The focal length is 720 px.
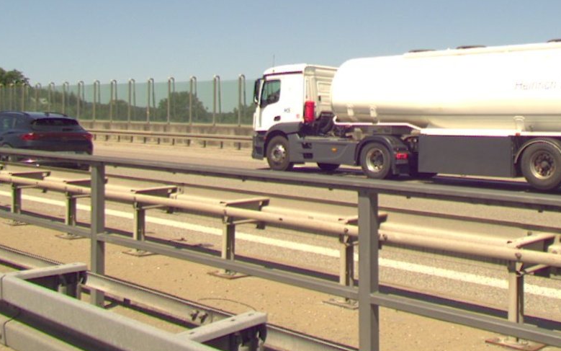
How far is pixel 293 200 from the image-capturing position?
13.3m

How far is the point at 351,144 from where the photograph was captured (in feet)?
62.1

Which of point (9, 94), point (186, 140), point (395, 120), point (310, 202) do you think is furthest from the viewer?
point (9, 94)

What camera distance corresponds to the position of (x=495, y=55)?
53.6 feet

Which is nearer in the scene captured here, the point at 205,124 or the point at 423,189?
the point at 423,189

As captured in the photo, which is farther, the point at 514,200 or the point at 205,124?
the point at 205,124

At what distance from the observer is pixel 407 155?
17624mm

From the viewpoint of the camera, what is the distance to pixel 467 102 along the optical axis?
1640 cm

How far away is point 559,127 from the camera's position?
590 inches

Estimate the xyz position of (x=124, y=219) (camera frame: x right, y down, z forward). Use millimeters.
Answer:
(-2130, 568, 10312)

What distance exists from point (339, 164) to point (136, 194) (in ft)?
39.4

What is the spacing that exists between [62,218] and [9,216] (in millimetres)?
784

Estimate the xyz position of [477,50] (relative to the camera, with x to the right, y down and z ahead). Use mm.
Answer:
(4769, -2903, 16871)

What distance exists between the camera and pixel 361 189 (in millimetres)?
16318

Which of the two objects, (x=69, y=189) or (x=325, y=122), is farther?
(x=325, y=122)

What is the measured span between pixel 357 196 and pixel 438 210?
107 inches

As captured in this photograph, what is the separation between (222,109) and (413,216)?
87.0ft

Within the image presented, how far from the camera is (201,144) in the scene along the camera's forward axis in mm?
37891

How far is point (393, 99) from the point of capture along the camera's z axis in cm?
1791

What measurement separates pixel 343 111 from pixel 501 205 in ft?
22.7

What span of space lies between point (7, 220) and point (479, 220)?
6.59 m

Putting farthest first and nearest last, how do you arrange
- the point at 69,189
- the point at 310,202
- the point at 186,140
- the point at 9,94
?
the point at 9,94 > the point at 186,140 > the point at 310,202 > the point at 69,189

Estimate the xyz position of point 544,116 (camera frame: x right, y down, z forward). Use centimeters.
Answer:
(572, -122, 1510)
